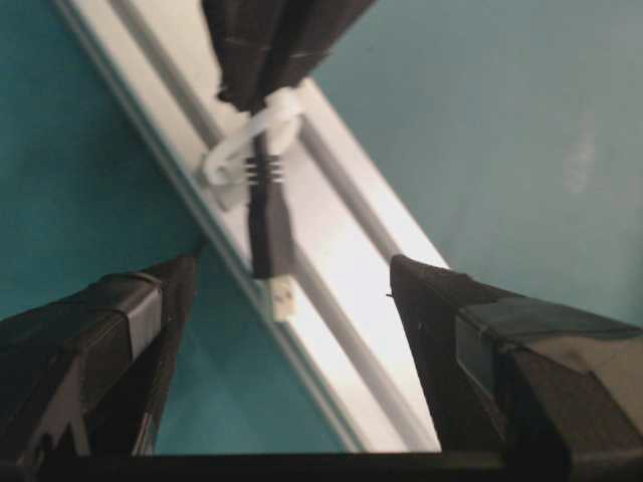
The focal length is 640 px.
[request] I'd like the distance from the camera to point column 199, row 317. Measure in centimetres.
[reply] 21.7
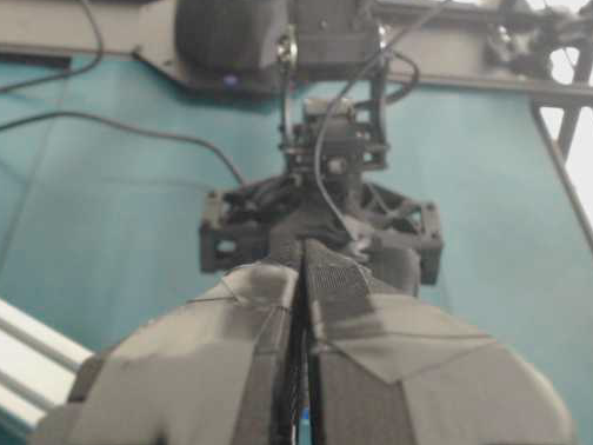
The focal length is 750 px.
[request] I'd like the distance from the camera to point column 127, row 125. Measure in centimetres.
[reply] 67.4
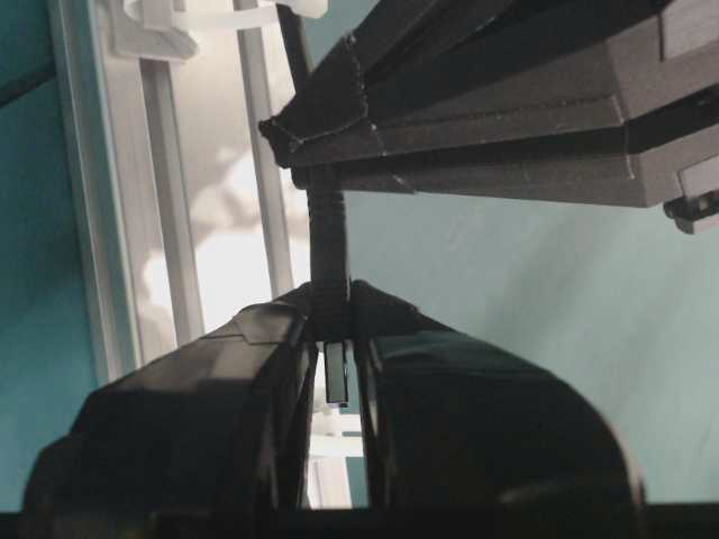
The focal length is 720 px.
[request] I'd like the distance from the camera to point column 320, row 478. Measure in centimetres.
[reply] 19.3
